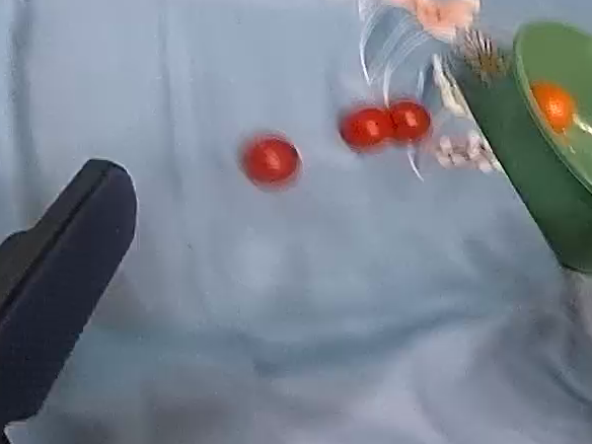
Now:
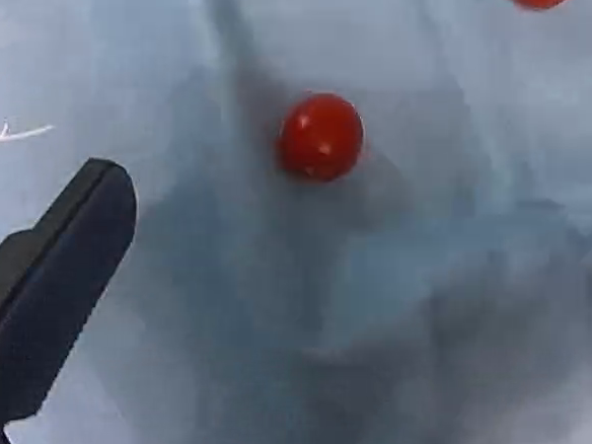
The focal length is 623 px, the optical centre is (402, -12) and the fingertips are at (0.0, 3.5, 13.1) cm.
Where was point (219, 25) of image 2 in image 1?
[17, 142]
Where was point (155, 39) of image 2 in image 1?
out of view
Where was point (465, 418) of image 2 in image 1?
out of view
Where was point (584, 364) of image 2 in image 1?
out of view
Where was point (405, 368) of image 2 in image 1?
[122, 428]
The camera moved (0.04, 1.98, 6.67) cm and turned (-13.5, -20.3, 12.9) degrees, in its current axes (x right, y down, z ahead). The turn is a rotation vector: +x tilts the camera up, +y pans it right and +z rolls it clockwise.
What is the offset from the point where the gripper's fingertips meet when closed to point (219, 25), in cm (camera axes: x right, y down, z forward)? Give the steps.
Match in image 1: (17, 142)
Lens distortion: too large to triangulate
Estimated depth ≈ 19.7 cm
Right of the camera ≈ -6.0 cm
Down from the camera ≈ 1.2 cm
From the fingertips = (right, down, depth) - fingertips = (-6.0, 1.2, 19.7) - (0.0, 3.5, 13.1) = (-6.0, -2.3, 6.6) cm
Would the fingertips close on that exact spot? no
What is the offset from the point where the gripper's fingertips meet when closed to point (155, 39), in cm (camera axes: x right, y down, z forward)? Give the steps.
Match in image 1: out of view, so can't triangulate
Estimated depth ≈ 20.8 cm
Right of the camera ≈ -8.7 cm
Down from the camera ≈ 1.8 cm
From the fingertips = (right, down, depth) - fingertips = (-8.7, 1.8, 20.8) - (0.0, 3.5, 13.1) = (-8.7, -1.7, 7.7) cm
Would the fingertips close on that exact spot? no
